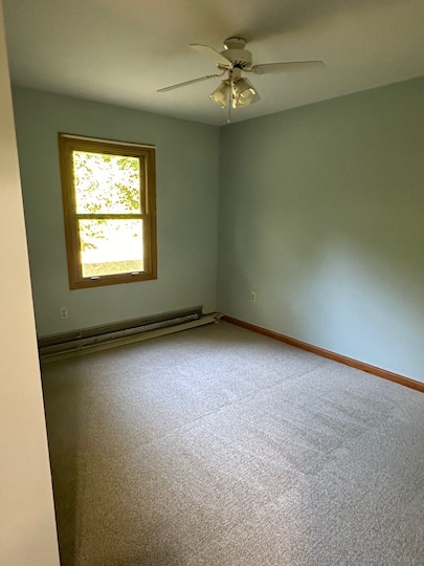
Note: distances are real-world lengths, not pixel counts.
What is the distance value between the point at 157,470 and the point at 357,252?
2.42 metres

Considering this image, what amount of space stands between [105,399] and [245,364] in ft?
4.35

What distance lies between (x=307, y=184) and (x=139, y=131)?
5.82 feet

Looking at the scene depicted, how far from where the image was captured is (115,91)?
3.04 m

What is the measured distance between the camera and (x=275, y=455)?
207 centimetres

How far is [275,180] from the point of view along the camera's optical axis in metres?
3.76

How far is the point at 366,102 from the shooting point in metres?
2.99

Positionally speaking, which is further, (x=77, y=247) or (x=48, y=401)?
(x=77, y=247)

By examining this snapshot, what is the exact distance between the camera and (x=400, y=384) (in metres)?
2.98

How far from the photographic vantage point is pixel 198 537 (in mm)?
1533

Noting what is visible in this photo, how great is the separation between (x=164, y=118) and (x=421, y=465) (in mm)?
3725

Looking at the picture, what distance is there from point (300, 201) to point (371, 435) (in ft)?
7.24

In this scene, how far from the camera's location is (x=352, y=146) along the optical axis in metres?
3.13

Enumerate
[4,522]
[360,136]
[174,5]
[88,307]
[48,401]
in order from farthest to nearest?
[88,307]
[360,136]
[48,401]
[174,5]
[4,522]

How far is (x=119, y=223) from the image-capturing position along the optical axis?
3698 mm

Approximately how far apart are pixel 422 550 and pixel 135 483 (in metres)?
1.36

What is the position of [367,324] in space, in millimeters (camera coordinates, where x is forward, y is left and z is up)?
(3180, -1383, -380)

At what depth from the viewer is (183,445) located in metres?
2.14

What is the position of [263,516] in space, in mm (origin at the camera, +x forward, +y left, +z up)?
(1659, -243, -1125)

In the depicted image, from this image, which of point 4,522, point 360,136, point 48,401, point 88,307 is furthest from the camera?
point 88,307

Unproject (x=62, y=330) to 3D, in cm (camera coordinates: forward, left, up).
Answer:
(348, 151, -49)

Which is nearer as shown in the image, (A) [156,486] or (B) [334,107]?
(A) [156,486]

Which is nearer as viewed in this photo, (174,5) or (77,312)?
(174,5)
